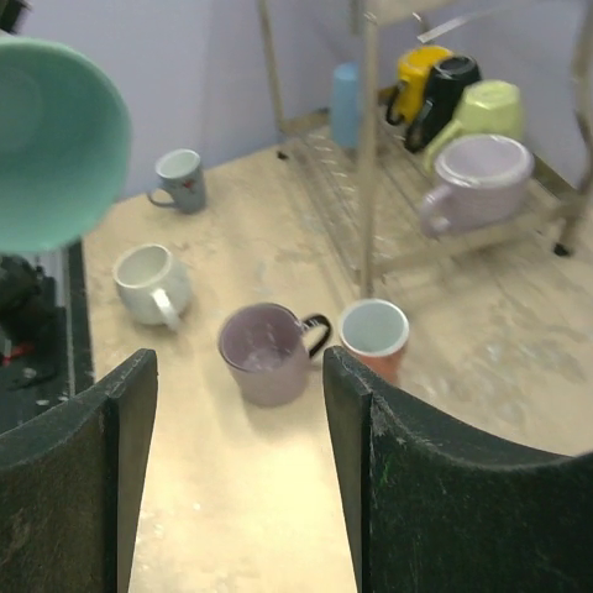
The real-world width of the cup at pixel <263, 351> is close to 103 millimetres.
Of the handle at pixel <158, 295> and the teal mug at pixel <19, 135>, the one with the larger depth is the handle.
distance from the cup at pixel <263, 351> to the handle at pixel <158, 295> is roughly 147 millimetres
